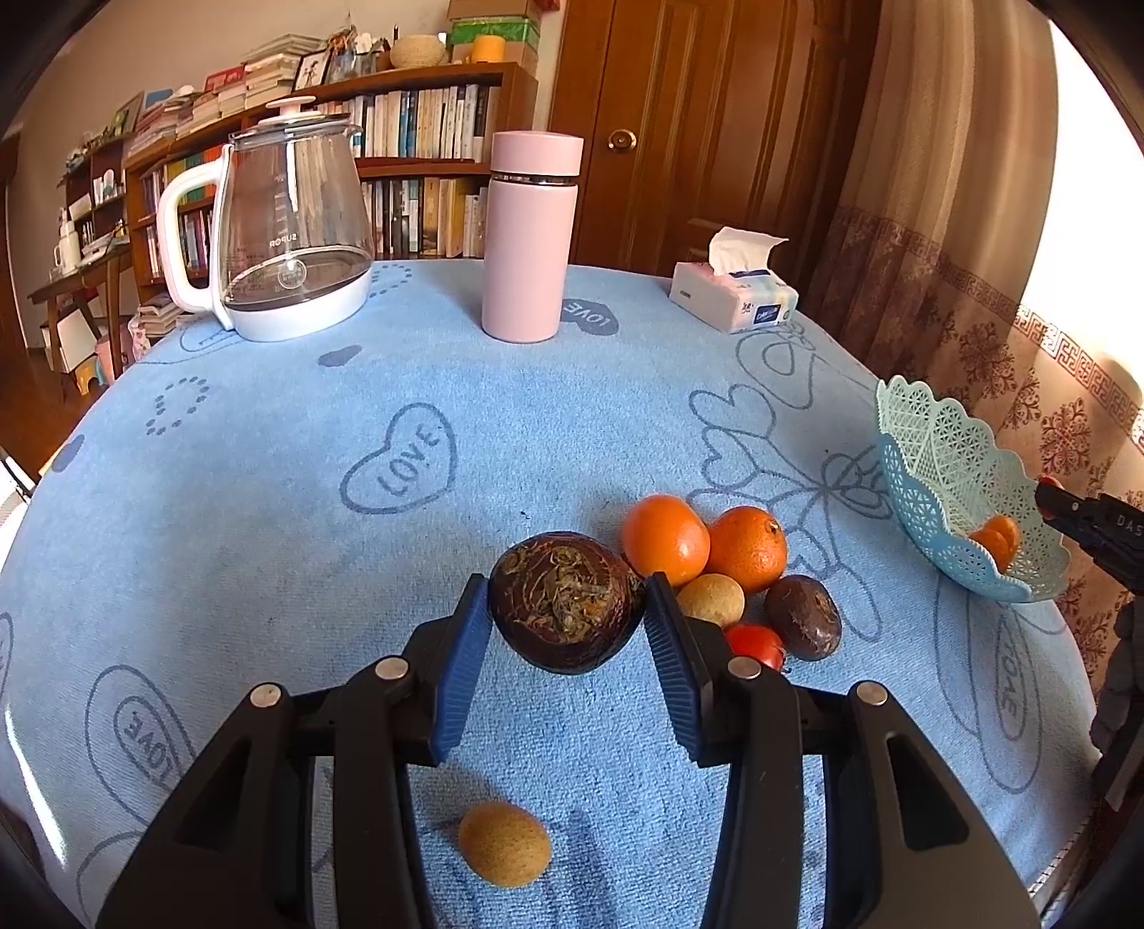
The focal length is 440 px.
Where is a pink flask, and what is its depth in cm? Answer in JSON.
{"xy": [530, 217], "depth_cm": 26.6}
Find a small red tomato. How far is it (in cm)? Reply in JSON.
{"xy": [760, 643], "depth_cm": 14.4}
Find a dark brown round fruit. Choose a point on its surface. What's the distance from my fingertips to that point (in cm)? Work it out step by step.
Where the fingertips would meet: at (567, 585), depth ≈ 13.1 cm
Dark brown round fruit: at (565, 601), depth ≈ 10.7 cm
Ahead = object depth - fingertip depth = 10.7 - 13.1 = -2.4 cm
Right of the fingertips ≈ 0.0 cm
Down from the fingertips ≈ -0.2 cm
Distance = √(ahead² + right² + down²) = √((-2.4)² + 0.0² + (-0.2)²) = 2.4 cm
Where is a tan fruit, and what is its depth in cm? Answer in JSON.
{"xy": [502, 840], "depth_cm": 8.6}
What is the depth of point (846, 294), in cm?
80.6
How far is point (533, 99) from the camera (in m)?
0.835
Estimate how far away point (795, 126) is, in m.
0.797
